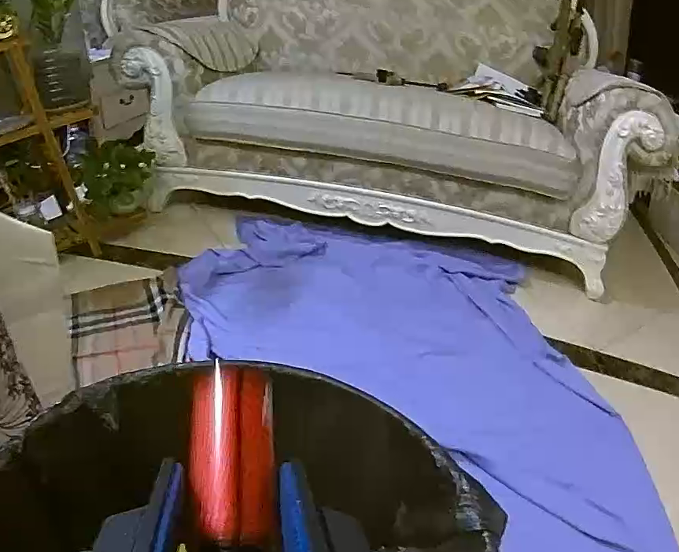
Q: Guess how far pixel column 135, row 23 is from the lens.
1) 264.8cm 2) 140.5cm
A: 1
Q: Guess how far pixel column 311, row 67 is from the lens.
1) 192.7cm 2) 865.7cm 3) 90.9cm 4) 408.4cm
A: 1
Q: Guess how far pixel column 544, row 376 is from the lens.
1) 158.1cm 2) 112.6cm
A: 2
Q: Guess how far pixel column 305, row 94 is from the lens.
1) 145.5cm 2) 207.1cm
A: 1
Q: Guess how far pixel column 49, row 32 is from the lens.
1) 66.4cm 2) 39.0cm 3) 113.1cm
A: 3
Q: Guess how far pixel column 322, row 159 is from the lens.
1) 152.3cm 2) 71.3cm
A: 1
